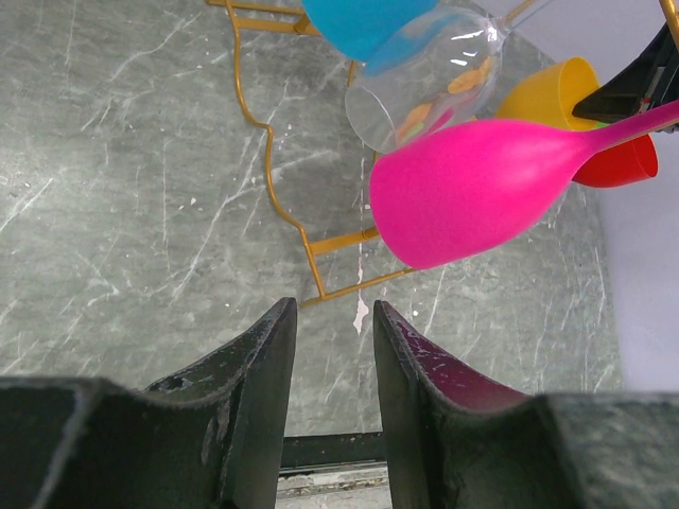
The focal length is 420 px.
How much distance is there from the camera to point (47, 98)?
1.099ft

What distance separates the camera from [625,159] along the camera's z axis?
0.580m

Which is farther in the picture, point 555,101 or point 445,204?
point 555,101

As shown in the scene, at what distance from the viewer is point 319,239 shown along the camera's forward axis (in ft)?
1.481

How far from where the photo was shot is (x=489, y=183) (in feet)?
0.696

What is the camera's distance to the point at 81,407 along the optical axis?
0.122ft

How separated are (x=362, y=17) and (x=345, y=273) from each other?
0.890ft

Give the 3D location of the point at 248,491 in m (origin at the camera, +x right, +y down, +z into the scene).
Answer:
(-0.018, 0.048, 0.084)

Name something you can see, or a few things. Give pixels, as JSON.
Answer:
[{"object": "clear glass", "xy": [424, 86]}]

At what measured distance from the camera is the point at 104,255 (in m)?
0.335

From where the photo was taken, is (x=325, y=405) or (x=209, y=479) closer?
(x=209, y=479)

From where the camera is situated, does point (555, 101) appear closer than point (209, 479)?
No

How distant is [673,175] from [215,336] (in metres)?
0.878

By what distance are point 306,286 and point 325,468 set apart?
180 millimetres

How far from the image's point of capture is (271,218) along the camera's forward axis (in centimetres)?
42.5

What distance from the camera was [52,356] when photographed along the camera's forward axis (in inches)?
11.94

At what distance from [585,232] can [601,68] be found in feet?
1.227

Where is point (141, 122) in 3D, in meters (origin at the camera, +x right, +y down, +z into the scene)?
(-0.179, -0.122, 0.373)
